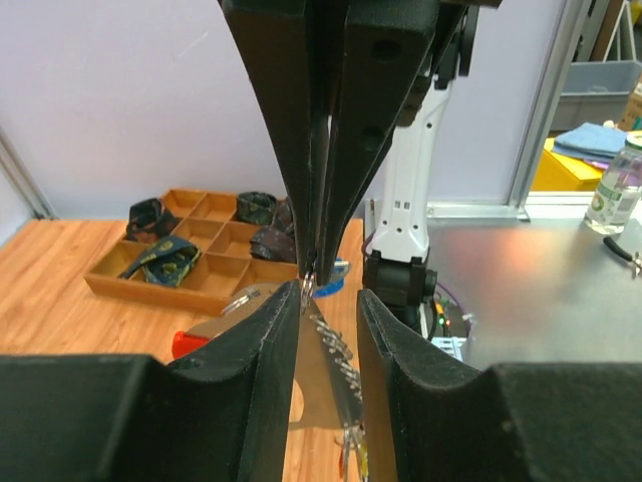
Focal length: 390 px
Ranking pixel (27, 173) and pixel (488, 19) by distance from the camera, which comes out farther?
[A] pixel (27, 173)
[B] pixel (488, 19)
[A]
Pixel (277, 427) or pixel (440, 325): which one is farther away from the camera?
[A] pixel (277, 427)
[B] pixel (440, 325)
[B]
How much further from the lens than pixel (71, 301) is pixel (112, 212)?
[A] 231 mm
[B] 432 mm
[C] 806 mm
[A]
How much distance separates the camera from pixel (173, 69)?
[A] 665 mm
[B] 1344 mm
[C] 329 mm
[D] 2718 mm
[A]
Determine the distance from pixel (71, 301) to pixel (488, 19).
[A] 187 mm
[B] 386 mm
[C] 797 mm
[C]
